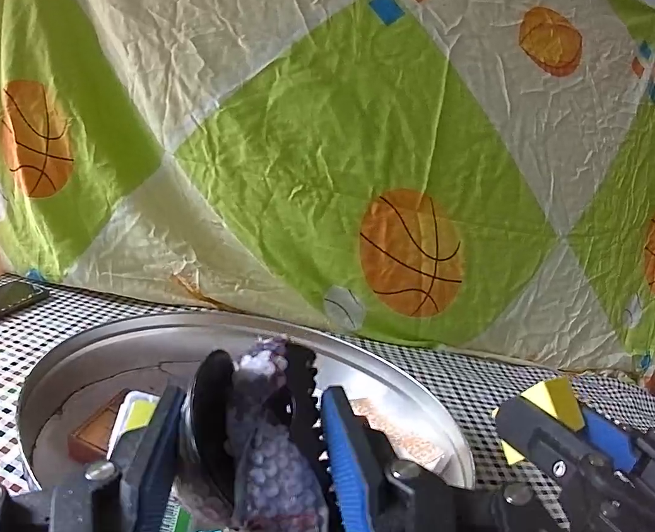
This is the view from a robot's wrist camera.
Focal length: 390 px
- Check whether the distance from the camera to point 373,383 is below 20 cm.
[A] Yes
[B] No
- [B]
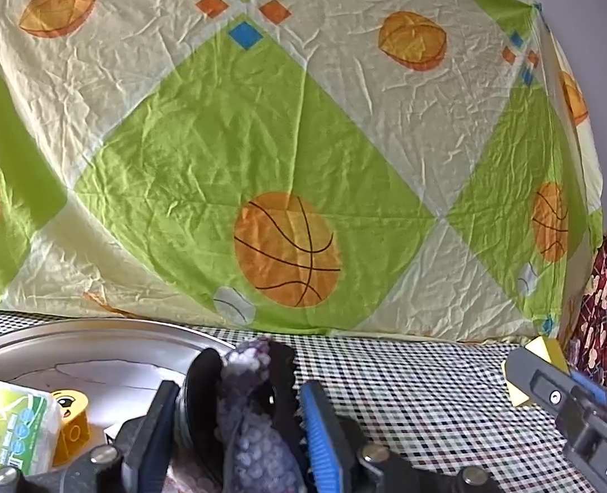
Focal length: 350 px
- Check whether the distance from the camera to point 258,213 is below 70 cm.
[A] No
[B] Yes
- [B]
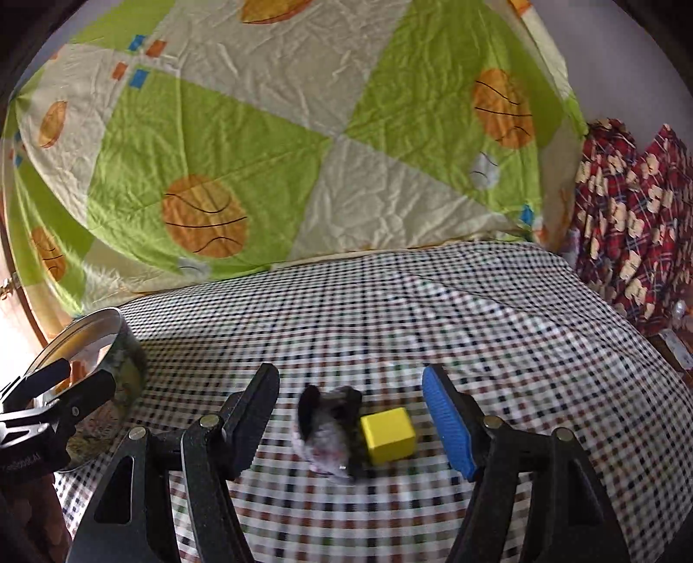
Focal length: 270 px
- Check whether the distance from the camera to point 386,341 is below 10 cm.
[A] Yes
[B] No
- [B]
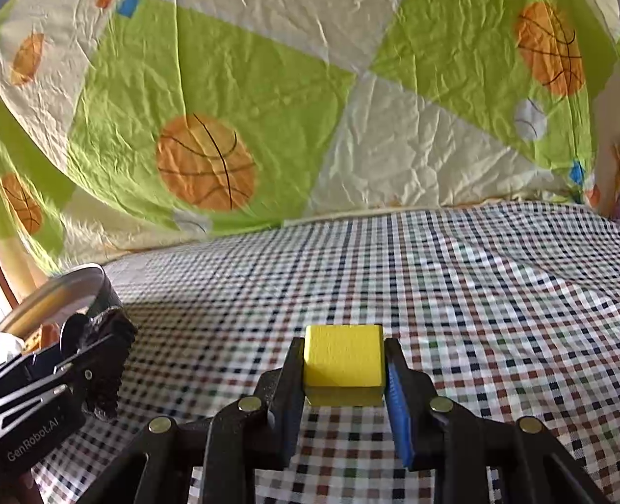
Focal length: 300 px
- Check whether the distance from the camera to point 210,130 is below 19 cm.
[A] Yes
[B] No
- [B]
